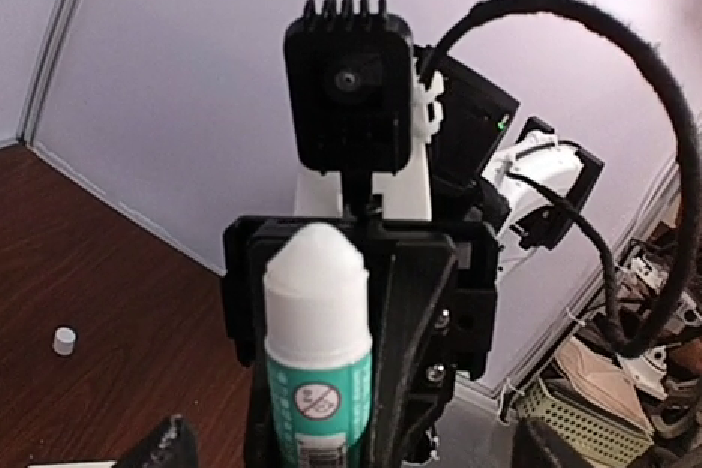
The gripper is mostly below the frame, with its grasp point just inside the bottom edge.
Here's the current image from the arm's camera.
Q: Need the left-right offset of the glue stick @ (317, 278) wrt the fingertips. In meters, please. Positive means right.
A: -0.007
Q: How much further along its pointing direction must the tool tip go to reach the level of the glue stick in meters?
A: 0.016
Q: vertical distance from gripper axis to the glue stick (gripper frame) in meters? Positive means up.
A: +0.032
